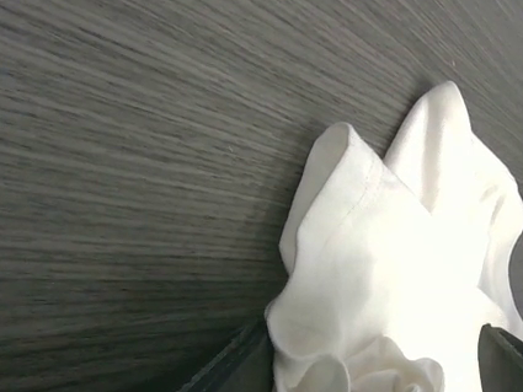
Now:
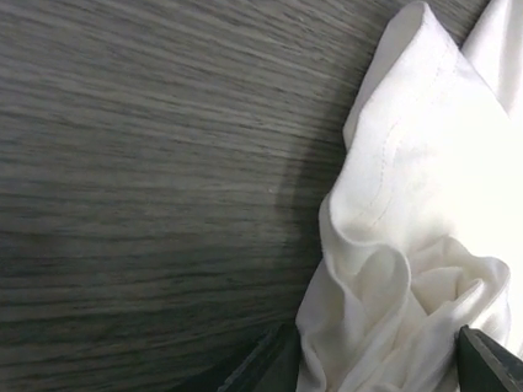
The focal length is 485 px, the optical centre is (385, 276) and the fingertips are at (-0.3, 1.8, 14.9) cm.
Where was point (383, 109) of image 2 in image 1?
[318, 226]
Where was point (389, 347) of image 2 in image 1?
out of view
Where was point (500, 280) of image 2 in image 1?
[435, 384]
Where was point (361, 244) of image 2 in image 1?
[302, 358]
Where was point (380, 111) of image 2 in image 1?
[315, 227]
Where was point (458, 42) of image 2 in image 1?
[381, 154]
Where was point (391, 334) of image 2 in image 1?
out of view
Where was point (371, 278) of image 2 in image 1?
[310, 388]
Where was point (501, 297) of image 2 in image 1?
out of view
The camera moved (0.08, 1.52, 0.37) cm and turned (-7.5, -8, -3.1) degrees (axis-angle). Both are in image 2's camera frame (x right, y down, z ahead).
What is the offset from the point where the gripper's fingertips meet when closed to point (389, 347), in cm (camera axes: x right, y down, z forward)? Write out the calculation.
Match in image 1: out of view, so can't triangulate
Depth ≈ 13.8 cm
Right of the camera = (x - centre x) * depth / focal length = (389 - 385) * 13.8 / 485 = 0.1 cm
Down from the camera = (y - centre y) * depth / focal length = (347 - 276) * 13.8 / 485 = 2.0 cm
Offset = (right, down, depth) - fingertips = (0.1, 2.0, 13.8) - (-0.3, 1.8, 14.9) = (0.4, 0.2, -1.1) cm
Between the fingers? yes
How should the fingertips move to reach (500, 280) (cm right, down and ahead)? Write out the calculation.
Match in image 1: (435, 384)
Lens distortion: small
Without the rotation = (435, 384) rotated by (7.5, 8, 3.1) degrees = (499, 325)
Disparity in y = 325 - 280 = 45 px
Pixels from centre = 325 - 276 = 49 px
Depth = (focal length * move down - pixels from centre * move ahead) / disparity = (485 * 1.52 - 49 * 0.37) / 45 = (737.2 - 18.13) / 45 = 719.07 / 45 = 16.0 cm
Right of the camera = (x - centre x) * depth / focal length = (500 - 385) * 16.0 / 485 = 3.8 cm
Down from the camera = (y - centre y) * depth / focal length = (280 - 276) * 16.0 / 485 = 0.1 cm
Offset = (right, down, depth) - fingertips = (3.8, 0.1, 16.0) - (-0.3, 1.8, 14.9) = (4.1, -1.7, 1.1) cm
Between the fingers? no
